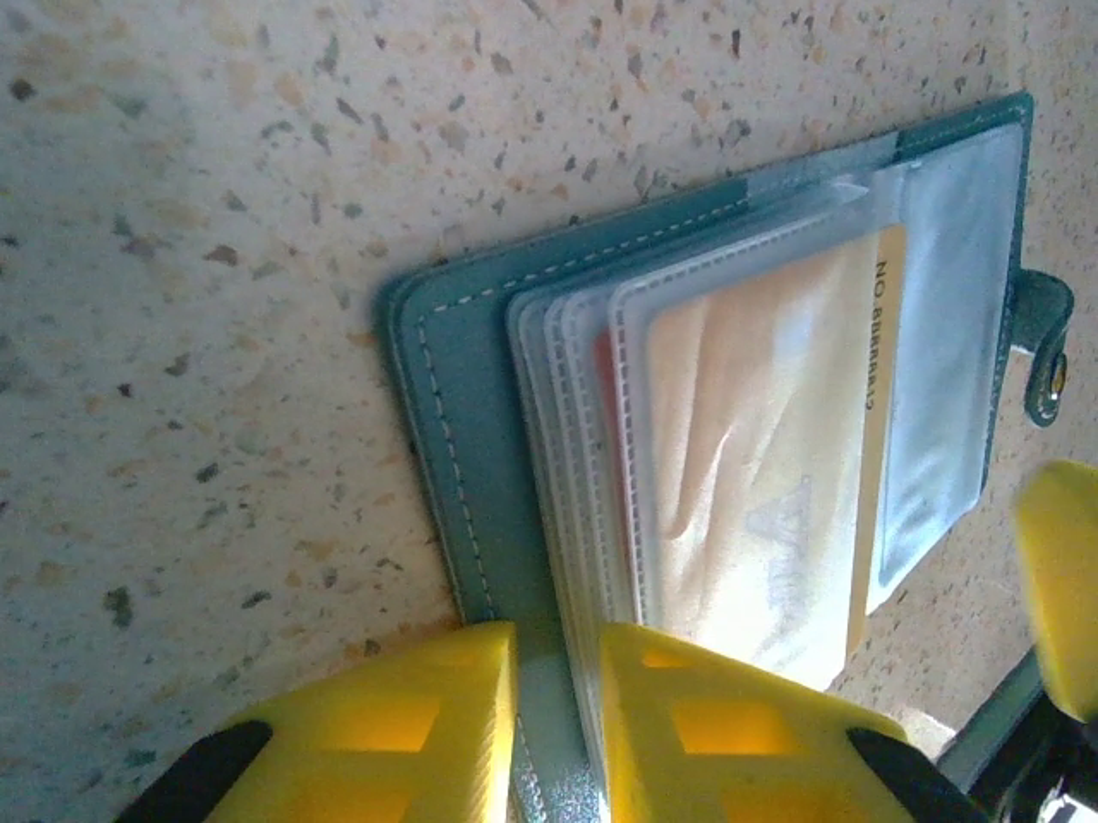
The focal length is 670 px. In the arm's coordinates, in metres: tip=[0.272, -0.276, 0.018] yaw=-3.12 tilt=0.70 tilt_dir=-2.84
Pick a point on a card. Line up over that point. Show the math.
Card: pixel (755, 463)
Going straight down, the gripper lands at: (557, 655)
Error right in the picture ≈ 0.026 m
Error up in the picture ≈ 0.025 m
Picture right, in the arm's axes = (cos(yaw), sin(yaw)) = (cos(-3.12), sin(-3.12)) = (-1.000, -0.022)
Picture up, in the arm's axes = (-sin(yaw), cos(yaw)) = (0.022, -1.000)
Move = error right * picture right + error up * picture up = 0.026 * (-1.000, -0.022) + 0.025 * (0.022, -1.000) = (-0.025, -0.026) m
New position = tip + move = (0.272, -0.276) + (-0.025, -0.026) = (0.247, -0.302) m
Length of the move = sqrt((-0.025)^2 + (-0.026)^2) = 0.036 m
Lined up to begin with (within 0.02 m)? 0.036 >= 0.02, so no
